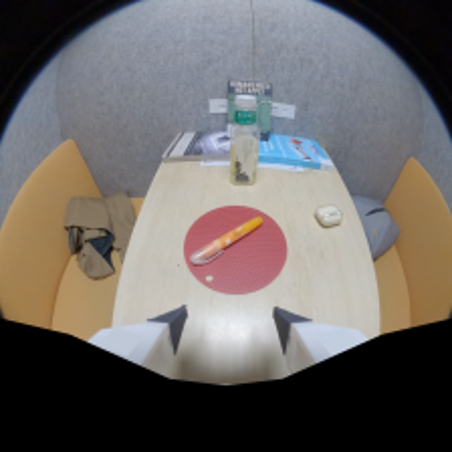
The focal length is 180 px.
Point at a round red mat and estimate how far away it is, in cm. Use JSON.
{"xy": [253, 267], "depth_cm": 26.5}
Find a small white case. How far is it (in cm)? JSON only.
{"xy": [327, 214], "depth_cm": 30.6}
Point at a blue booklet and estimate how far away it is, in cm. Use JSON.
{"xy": [295, 152], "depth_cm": 46.9}
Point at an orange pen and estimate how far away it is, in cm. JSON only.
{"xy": [227, 241], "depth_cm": 27.5}
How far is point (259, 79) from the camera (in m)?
0.398
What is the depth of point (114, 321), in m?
0.202
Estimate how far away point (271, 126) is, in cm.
53.2
